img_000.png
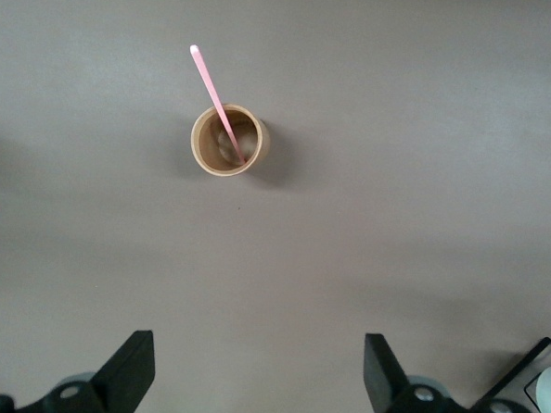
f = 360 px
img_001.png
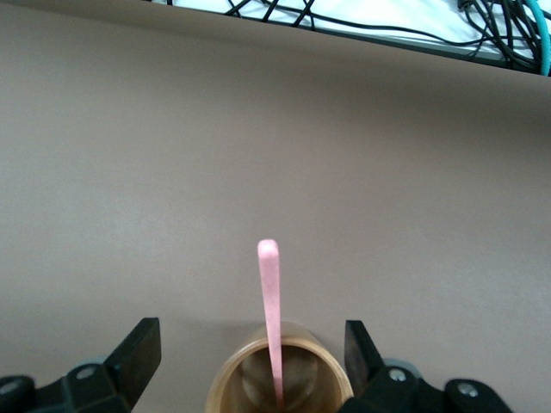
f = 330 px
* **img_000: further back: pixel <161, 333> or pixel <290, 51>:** Pixel <161, 333>
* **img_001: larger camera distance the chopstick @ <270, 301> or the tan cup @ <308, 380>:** The tan cup
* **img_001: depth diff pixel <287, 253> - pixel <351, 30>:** -7cm
